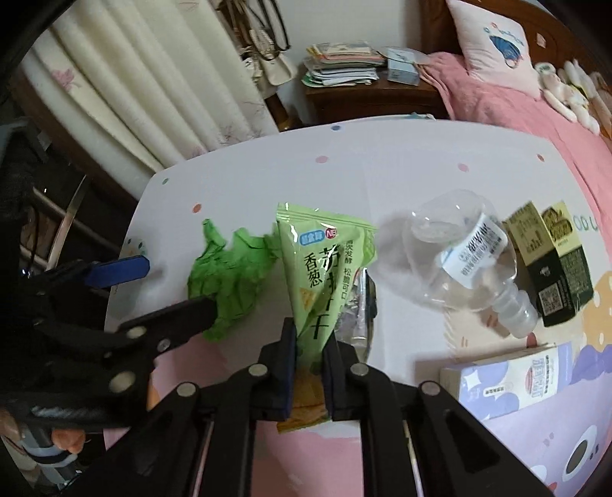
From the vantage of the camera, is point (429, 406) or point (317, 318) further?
point (317, 318)

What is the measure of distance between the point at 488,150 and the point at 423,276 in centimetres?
18.7

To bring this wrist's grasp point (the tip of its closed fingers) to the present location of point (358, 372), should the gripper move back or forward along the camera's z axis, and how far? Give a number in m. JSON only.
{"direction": "back", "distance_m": 0.052}

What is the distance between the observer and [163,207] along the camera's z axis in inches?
10.69

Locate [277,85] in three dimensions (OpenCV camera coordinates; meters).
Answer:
(-0.091, -0.542, 0.562)

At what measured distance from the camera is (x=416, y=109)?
1.955 ft

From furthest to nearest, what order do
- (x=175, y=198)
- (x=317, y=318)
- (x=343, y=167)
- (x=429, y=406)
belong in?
(x=175, y=198) > (x=343, y=167) > (x=317, y=318) > (x=429, y=406)

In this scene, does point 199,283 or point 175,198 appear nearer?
point 199,283

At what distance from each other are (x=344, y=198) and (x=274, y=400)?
0.569 feet

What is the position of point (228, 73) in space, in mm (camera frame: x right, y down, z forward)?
(-183, -444, 393)

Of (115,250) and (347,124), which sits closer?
(347,124)

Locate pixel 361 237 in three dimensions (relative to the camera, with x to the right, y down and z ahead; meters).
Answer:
(0.028, -0.013, 0.120)

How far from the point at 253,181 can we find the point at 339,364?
0.213 meters

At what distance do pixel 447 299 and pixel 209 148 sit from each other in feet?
1.678

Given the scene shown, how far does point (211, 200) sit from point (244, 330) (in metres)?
0.155

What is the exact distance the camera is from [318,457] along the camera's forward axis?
124 mm

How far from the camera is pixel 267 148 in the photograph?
258 millimetres

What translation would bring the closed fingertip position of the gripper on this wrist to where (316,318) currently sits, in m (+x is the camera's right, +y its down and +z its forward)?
(0.003, -0.012, -0.026)

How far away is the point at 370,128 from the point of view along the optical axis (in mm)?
233

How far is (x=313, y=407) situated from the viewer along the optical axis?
9.5cm

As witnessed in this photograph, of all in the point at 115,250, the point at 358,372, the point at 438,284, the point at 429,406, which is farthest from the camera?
the point at 115,250

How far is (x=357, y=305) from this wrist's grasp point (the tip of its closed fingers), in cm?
3.1

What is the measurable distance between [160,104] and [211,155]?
0.180m

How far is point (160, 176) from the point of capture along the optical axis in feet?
1.028

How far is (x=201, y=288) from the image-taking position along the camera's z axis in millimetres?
162

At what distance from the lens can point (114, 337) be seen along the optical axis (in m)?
0.068

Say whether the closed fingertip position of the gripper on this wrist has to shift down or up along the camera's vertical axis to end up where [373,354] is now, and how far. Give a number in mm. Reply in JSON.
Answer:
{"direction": "down", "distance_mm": 26}
